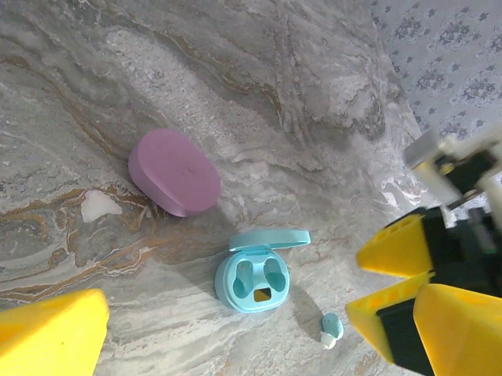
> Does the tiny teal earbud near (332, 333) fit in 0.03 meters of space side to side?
Yes
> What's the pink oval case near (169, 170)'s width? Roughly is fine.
0.06 meters
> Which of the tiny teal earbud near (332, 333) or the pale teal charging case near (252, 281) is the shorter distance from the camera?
The pale teal charging case
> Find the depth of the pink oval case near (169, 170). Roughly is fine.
0.18 meters
